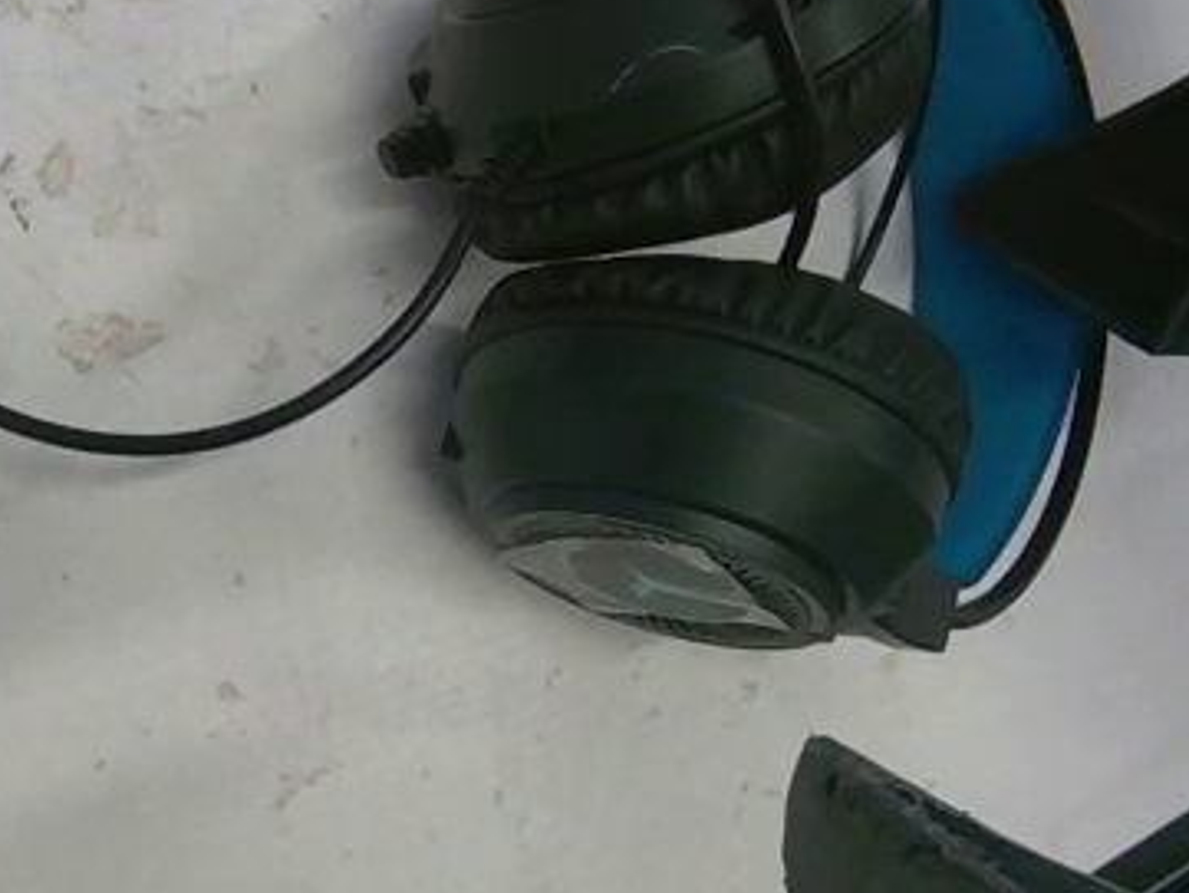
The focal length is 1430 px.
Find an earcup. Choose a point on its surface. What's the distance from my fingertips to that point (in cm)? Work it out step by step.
Where the fingertips would meet: at (348, 760), depth ≈ 14.9 cm
Earcup: at (709, 186), depth ≈ 25.2 cm
Ahead = object depth − fingertip depth = 25.2 − 14.9 = 10.3 cm
Right of the fingertips ≈ 6.1 cm
Down from the fingertips ≈ -9.0 cm
Total distance = √(ahead² + right² + down²) = √(10.3² + 6.1² + (-9.0)²) = 15.0 cm
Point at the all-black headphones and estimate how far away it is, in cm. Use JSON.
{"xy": [670, 60], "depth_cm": 24.2}
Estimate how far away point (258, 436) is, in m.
0.294
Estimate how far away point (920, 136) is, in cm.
36.9
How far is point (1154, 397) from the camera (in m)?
0.472
